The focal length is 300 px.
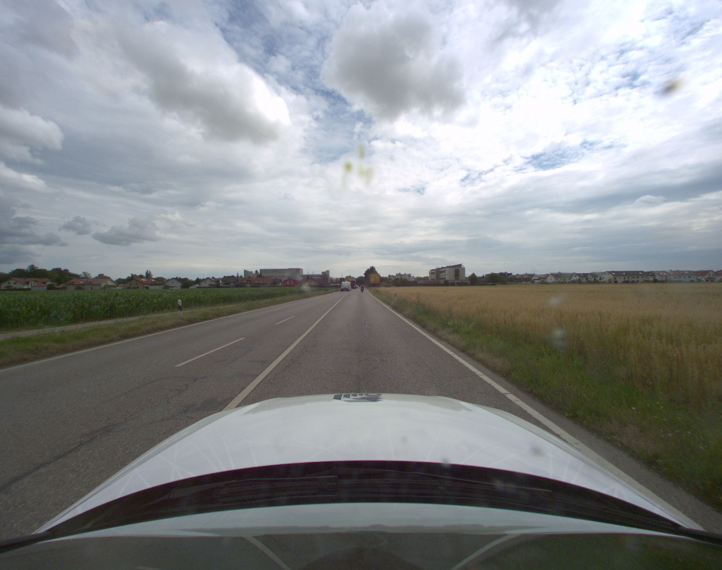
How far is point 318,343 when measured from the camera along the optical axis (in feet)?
25.6

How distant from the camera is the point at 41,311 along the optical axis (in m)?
13.9

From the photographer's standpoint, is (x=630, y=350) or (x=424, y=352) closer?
(x=630, y=350)

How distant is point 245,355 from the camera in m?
6.40

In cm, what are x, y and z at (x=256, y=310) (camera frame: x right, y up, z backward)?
(-692, -166, -1922)

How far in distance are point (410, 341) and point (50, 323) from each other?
53.6 feet

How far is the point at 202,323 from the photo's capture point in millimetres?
12863

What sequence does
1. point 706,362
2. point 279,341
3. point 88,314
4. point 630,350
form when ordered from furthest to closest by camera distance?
point 88,314 → point 279,341 → point 630,350 → point 706,362

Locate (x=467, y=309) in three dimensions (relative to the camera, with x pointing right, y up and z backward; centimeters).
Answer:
(398, -91, -1123)

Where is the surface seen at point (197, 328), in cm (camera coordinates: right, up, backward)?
(-643, -168, -1139)

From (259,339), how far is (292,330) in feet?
5.52

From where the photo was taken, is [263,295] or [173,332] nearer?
[173,332]

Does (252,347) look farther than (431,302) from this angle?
No

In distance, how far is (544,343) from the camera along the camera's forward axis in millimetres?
6219

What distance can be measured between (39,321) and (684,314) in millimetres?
22616

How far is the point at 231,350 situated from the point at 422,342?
4.76 meters

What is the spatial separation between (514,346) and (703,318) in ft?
8.95

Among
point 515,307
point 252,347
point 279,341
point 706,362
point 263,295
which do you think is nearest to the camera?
point 706,362

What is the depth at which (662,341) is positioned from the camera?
4.58 m

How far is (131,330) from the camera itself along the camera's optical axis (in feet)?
32.3

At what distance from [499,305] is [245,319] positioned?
1088cm

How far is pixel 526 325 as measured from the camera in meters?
7.18

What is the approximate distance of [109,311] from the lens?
17084 mm
